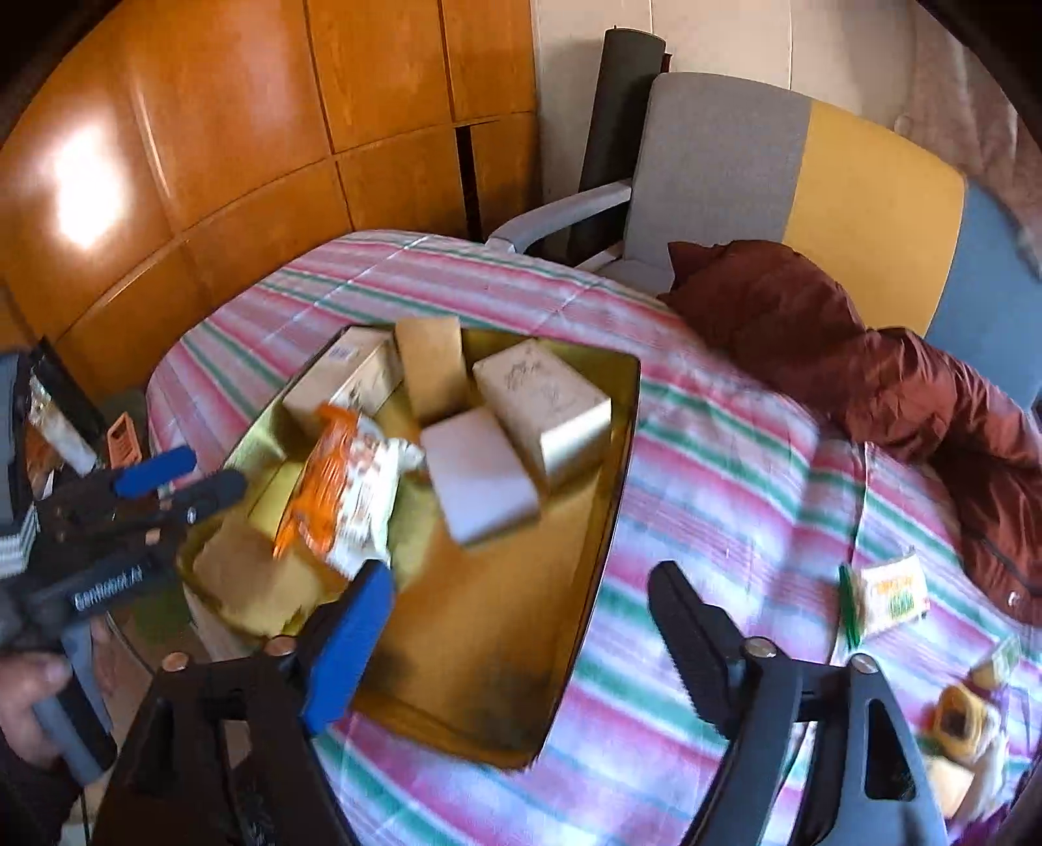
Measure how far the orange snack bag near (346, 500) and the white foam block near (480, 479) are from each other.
Approximately 0.085m.
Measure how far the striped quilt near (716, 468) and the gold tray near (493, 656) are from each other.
Approximately 0.203m.
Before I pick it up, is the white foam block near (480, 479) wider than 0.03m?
Yes.
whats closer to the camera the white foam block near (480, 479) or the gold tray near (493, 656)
The gold tray.
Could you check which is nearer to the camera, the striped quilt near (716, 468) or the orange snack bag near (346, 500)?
The orange snack bag.
